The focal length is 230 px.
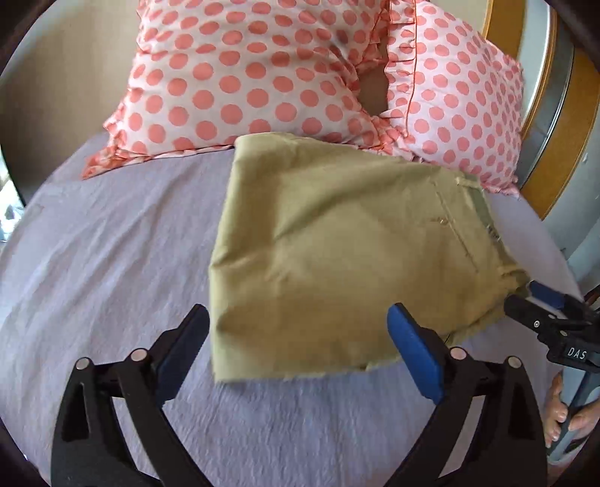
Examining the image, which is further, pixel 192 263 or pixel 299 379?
pixel 192 263

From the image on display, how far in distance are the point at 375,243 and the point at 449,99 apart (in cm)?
34.3

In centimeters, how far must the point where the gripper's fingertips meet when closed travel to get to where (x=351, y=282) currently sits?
3.8

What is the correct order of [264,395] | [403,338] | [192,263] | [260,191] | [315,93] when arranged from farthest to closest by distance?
[315,93] → [260,191] → [192,263] → [264,395] → [403,338]

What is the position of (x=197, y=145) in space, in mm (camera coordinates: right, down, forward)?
(-136, -132, 267)

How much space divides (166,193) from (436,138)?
41.6cm

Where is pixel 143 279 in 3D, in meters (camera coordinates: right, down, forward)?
(-0.120, 0.027, 0.147)

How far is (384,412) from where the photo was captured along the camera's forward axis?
11.0 cm

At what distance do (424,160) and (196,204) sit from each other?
1.236 feet

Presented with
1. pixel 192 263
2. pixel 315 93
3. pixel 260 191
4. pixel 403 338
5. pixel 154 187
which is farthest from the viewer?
pixel 315 93

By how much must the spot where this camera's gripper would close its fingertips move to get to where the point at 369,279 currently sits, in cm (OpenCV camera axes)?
(4.6, -1.1, 1.5)

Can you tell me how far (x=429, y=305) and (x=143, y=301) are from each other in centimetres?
20.0

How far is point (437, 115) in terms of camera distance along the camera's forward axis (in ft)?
0.999

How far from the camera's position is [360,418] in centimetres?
10.7

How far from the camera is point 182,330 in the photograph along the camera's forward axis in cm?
8.1

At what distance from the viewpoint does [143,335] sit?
11.9cm

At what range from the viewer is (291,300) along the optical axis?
0.431 feet

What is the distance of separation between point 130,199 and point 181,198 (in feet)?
0.218

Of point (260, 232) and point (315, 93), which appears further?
point (315, 93)

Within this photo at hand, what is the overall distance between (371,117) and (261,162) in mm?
290

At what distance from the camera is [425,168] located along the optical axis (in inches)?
9.83

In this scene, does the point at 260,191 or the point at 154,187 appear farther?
the point at 154,187

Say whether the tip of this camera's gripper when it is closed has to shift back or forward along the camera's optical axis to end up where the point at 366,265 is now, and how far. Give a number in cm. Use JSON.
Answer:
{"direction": "forward", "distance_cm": 2.4}

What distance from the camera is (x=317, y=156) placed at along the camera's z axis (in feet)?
0.753

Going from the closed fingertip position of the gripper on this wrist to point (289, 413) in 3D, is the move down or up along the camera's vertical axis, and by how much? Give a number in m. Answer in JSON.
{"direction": "down", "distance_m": 0.063}

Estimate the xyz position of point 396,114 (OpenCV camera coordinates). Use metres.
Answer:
(0.182, -0.244, 0.355)

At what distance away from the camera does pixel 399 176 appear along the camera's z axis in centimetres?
23.2
